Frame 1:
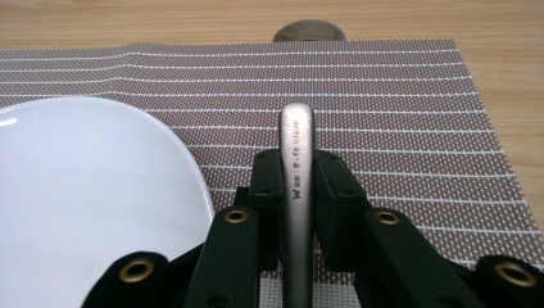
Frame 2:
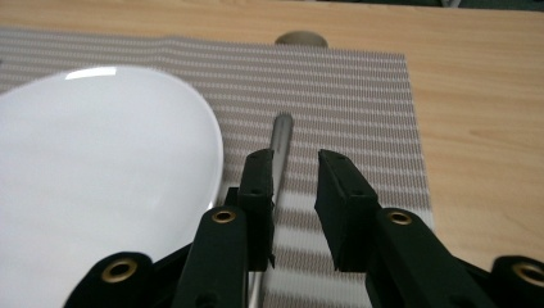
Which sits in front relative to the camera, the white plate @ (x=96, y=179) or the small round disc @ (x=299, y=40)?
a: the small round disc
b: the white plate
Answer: b
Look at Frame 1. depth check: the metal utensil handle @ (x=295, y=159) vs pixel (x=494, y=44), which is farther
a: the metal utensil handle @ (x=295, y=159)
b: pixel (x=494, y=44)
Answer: b
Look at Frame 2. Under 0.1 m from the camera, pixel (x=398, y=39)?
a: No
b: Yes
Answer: a
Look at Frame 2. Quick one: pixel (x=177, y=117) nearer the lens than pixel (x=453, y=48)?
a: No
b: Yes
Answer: b
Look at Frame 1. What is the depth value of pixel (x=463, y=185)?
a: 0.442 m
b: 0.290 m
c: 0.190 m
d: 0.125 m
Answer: d
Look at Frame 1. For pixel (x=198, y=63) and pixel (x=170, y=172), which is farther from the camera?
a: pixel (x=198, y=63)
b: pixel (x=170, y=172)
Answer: a
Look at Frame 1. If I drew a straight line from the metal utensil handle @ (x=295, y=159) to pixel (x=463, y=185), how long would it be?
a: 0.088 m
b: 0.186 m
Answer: a
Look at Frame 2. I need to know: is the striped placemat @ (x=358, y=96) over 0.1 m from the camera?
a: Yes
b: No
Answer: a
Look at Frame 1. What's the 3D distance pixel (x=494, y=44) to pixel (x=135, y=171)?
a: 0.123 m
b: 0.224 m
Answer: b
